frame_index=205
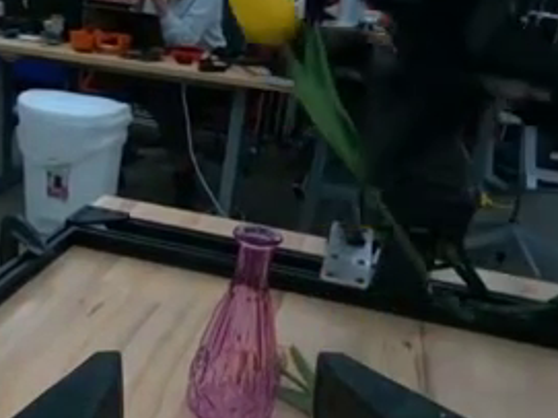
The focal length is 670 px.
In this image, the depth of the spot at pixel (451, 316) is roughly 0.71 metres.
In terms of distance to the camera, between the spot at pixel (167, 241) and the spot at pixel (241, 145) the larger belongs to the spot at pixel (241, 145).
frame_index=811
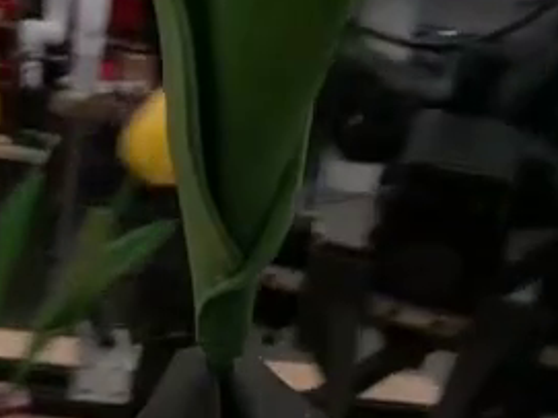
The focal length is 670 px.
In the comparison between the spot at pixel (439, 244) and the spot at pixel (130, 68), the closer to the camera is the spot at pixel (439, 244).
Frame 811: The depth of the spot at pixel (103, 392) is 0.61 metres.
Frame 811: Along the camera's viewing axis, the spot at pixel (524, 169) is 0.30 metres out.
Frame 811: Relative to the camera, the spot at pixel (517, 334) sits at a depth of 0.29 metres.
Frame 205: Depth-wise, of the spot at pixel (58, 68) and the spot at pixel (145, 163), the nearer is the spot at pixel (58, 68).
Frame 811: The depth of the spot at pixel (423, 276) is 0.32 metres.
